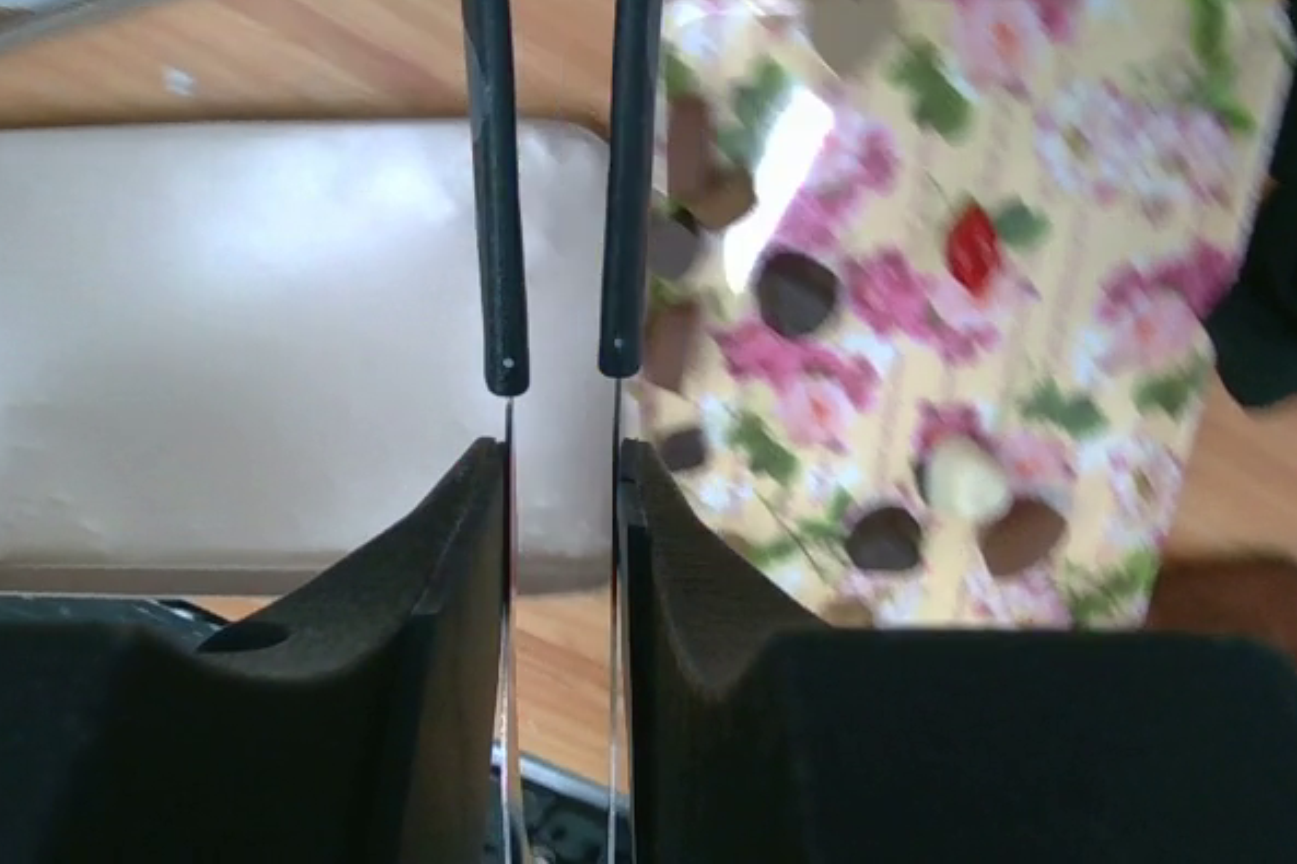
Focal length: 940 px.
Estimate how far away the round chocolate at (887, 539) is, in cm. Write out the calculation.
Physical size ≈ 2.9 cm
Endpoints: (847, 539), (919, 539)
Size in the image = 919 − 847 = 72 px
Depth = focal length × physical size ÷ size in the image = 940 × 2.9 ÷ 72 = 37.9 cm
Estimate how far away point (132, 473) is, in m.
0.400
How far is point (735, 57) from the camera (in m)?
0.317
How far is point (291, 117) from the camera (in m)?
0.334
